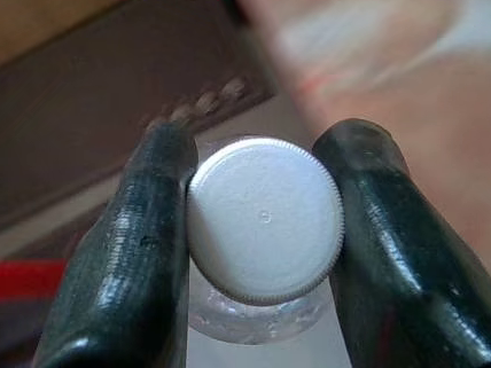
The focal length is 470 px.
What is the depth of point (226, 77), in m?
1.100
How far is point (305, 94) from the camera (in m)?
0.224
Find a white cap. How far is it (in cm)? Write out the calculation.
Location: (266, 216)
Edges: (265, 138), (265, 304)
Apparent size = 304 − 138 = 166 px
Real size ≈ 2.8 cm
Distance = focal length × real size ÷ apparent size = 470 × 2.8 ÷ 166 = 7.9 cm
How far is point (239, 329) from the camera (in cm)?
11.2
